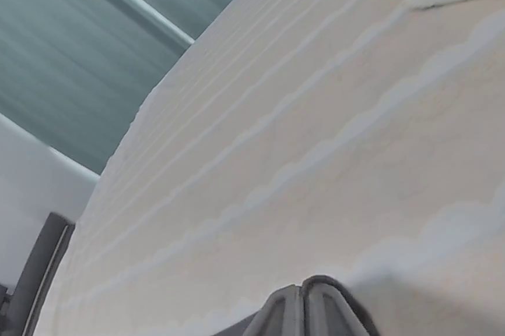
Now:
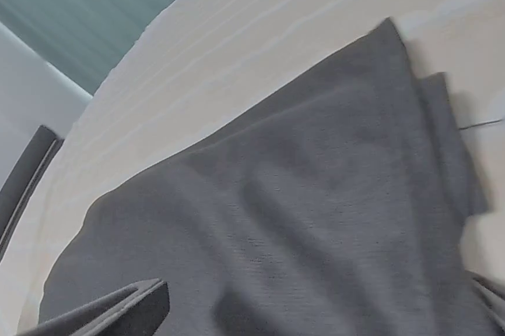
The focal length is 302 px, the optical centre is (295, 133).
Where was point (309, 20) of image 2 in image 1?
[301, 172]
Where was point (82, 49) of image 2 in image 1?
[82, 131]
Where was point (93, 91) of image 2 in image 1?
[99, 170]
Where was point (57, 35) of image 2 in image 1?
[55, 120]
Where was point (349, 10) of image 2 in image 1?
[356, 170]
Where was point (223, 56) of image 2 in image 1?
[205, 197]
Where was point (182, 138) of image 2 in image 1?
[170, 326]
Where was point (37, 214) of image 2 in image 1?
[49, 334]
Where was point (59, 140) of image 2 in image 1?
[70, 226]
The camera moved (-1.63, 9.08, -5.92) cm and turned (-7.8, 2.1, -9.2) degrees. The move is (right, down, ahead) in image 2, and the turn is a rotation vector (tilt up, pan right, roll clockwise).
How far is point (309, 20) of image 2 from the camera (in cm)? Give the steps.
Match in image 1: (301, 172)
Lens distortion: small
With the camera's turn undone = (301, 172) rotated by (7.8, -2.1, 9.2) degrees = (287, 130)
Parallax in y = 130 - 20 = 110 px
Pixels from centre = 130 - 133 = -3 px
Depth = (focal length × move down - pixels from centre × move ahead) / parallax = (302 × 9.08 - (-3) × (-5.92)) / 110 = (2742.16 - 17.76) / 110 = 2724.4 / 110 = 24.8 cm
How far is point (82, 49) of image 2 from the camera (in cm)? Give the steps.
Match in image 1: (82, 131)
Lens distortion: too large to triangulate
Depth by eye ≈ 190.4 cm
